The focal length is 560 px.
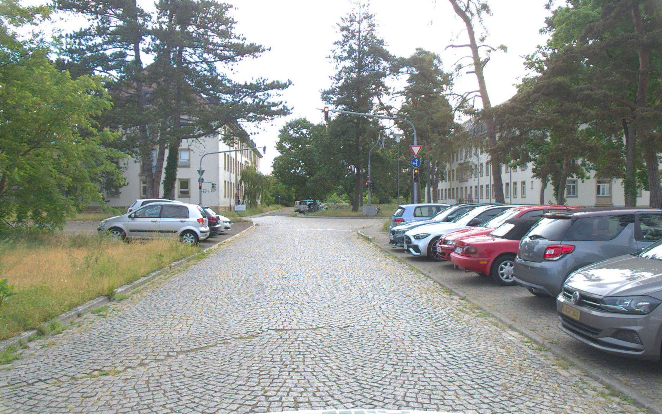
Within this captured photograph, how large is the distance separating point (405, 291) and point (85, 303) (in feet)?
17.2

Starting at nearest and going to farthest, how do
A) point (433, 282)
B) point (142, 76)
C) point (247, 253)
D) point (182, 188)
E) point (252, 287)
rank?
1. point (252, 287)
2. point (433, 282)
3. point (247, 253)
4. point (142, 76)
5. point (182, 188)

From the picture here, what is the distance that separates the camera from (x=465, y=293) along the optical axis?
987cm

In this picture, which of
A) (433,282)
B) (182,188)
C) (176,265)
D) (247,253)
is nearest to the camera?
(433,282)

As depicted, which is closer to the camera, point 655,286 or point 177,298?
point 655,286

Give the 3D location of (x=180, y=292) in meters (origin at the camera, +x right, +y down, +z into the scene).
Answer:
(-2.70, 1.47, 9.66)

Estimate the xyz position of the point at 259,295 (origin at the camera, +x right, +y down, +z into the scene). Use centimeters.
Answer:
(-126, 143, 911)

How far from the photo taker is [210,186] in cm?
6785

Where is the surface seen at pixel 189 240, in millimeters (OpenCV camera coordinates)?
(-5112, 1241, 19353)

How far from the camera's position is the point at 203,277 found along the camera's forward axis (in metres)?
11.5

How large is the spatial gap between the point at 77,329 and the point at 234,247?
41.2 ft

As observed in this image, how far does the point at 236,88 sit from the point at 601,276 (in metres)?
37.9

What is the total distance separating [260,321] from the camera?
23.4 ft

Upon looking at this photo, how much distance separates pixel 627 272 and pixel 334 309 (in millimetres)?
3888

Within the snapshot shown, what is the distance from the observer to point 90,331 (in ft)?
23.1

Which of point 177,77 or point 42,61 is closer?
point 42,61

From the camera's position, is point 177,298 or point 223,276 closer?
point 177,298

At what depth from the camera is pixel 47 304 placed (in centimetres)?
741

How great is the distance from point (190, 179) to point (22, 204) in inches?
1904

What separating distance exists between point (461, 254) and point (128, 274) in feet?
21.8

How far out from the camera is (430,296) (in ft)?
30.6

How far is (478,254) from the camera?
1076 centimetres

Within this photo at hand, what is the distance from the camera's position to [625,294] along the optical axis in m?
5.32
